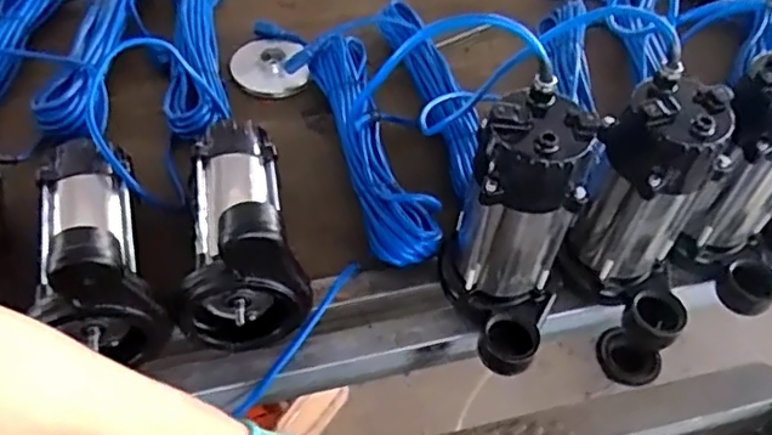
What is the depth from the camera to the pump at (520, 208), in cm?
63.3
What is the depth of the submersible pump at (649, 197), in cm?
65.3
